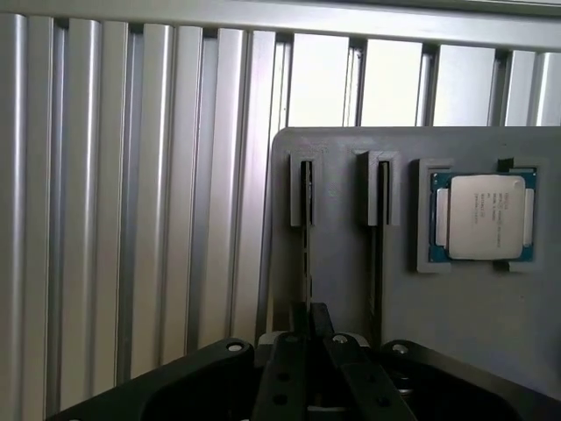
**Does a 9 centimetres opening suffice to grasp the square silver processor chip across its width?**
Yes

**Estimate depth: the grey moulded holder plate. I need it in centimeters.**
18.5 centimetres.

**please estimate depth for the ribbed aluminium table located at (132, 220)
I need it in centimeters.**
Approximately 19.3 centimetres.

